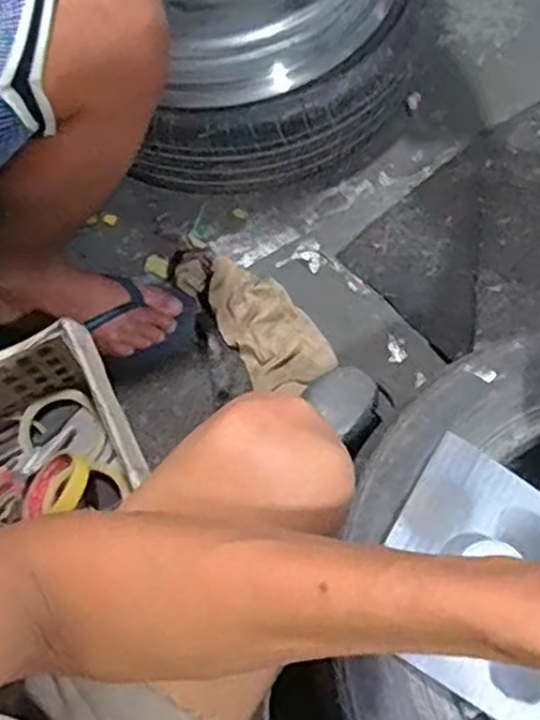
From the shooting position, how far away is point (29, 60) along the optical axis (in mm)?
508

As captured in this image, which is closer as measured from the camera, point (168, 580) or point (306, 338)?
point (168, 580)

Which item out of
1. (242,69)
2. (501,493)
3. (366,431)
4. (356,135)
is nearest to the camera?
(501,493)

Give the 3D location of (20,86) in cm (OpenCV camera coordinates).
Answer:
(-17.9, -19.7, 52.0)

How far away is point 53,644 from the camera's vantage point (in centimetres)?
32.2

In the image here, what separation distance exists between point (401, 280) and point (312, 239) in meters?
0.125

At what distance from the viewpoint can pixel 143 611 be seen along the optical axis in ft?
1.022

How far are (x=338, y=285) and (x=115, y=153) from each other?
0.368 meters

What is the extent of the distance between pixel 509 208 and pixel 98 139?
21.65 inches

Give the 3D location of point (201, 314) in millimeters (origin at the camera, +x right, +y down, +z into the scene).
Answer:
(-81, -54, 857)

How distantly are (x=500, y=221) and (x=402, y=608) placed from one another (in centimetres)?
71.5

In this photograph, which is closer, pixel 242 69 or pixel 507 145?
pixel 242 69

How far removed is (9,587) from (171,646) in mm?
76

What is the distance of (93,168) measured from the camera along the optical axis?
0.612 m

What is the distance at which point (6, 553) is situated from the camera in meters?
0.319

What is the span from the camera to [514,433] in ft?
2.139

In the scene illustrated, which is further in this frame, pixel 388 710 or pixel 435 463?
pixel 435 463

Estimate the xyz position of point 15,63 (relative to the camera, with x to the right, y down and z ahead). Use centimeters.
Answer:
(-17.9, -20.8, 50.8)

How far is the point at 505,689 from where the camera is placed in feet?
1.847

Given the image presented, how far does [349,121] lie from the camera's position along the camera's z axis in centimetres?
86.1

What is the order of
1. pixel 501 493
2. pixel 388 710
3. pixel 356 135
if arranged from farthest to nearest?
pixel 356 135 > pixel 501 493 > pixel 388 710

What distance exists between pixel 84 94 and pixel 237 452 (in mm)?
322

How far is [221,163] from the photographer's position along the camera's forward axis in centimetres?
86.2
